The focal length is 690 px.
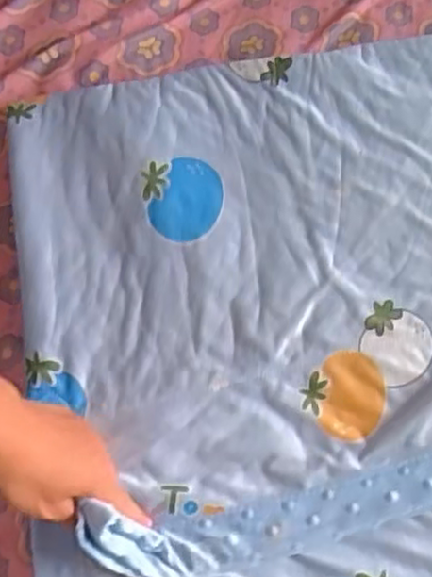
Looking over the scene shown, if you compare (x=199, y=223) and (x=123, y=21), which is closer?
(x=199, y=223)

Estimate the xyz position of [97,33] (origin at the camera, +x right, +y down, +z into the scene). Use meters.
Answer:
(-0.118, -0.253, 0.673)

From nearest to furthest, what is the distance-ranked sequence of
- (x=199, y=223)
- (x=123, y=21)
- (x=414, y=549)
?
(x=414, y=549) < (x=199, y=223) < (x=123, y=21)

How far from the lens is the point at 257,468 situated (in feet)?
1.832

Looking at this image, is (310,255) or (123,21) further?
(123,21)

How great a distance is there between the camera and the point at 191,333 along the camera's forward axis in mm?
579

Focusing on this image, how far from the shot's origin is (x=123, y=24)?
2.201 ft

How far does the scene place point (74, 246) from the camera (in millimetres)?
617

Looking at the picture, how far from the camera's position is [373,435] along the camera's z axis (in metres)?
0.558

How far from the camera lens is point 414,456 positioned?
0.548 m

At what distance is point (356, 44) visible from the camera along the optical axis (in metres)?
0.645

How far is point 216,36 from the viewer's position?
67.5 centimetres

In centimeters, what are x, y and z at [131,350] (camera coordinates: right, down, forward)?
(-6.7, 4.9, 58.8)

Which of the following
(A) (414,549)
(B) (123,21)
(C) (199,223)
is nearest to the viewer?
(A) (414,549)

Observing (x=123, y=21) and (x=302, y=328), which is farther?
(x=123, y=21)

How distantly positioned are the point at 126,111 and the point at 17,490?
32.5cm

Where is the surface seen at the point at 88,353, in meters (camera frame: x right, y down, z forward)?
(-0.102, 0.050, 0.587)

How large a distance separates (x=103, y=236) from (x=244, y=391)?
18.2 centimetres

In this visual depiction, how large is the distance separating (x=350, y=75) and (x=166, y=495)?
0.393 metres

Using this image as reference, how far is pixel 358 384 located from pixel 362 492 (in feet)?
0.267

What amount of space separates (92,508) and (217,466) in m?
0.105

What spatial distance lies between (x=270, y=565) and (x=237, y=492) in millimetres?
57

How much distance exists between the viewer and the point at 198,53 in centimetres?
67.2
